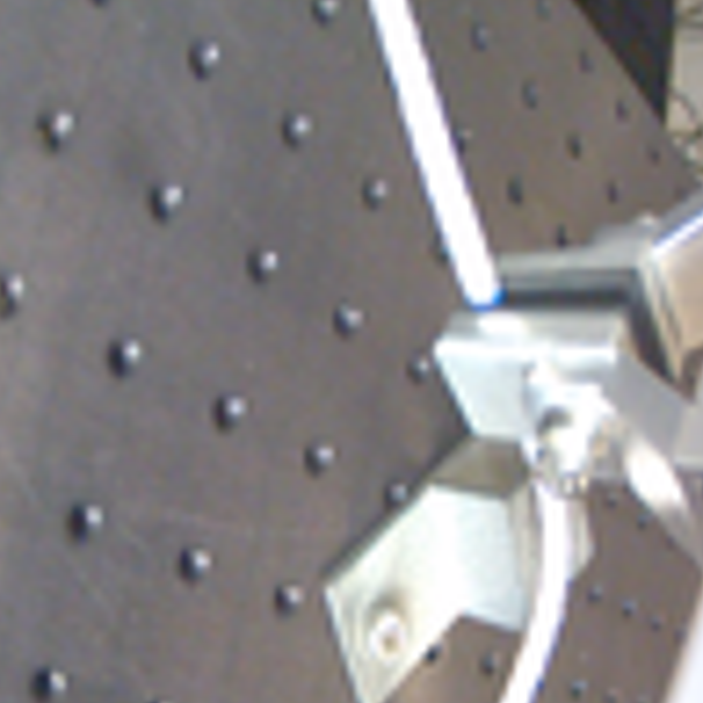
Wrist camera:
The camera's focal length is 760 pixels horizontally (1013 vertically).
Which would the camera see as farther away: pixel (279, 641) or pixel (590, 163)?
pixel (590, 163)

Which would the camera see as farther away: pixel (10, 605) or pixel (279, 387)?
pixel (279, 387)

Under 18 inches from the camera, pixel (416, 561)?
Yes

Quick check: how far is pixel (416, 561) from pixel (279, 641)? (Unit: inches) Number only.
1.6

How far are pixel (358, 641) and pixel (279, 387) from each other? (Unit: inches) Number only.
2.0

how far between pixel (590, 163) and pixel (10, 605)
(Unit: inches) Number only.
8.0

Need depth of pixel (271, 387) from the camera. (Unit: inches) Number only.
6.4

